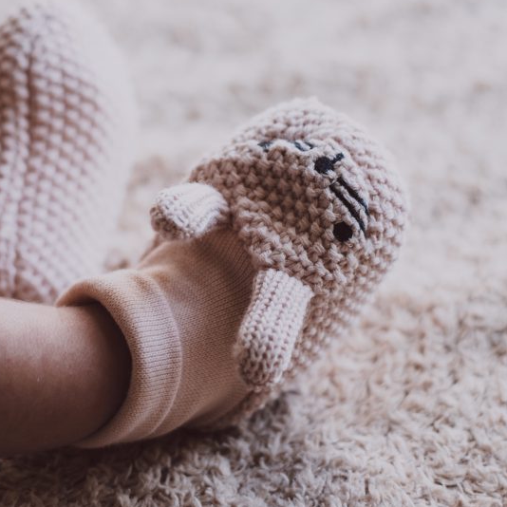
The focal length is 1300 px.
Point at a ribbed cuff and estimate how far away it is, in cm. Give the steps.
Location: (144, 350)
Edges: (126, 271), (146, 438)
Apparent size = √((146 - 126)² + (438 - 271)²) = 168 px
Real size ≈ 4.4 cm
Depth = focal length · real size / apparent size = 1300 · 4.4 / 168 = 34.0 cm
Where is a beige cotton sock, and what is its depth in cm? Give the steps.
Location: (249, 272)
Edges: (94, 446), (366, 134)
Apparent size = √((366 - 94)² + (446 - 134)²) = 414 px
Real size ≈ 10.8 cm
Depth = focal length · real size / apparent size = 1300 · 10.8 / 414 = 33.9 cm
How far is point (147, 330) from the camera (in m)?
0.334
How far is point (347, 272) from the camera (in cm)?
33.8
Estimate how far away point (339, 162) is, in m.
0.336
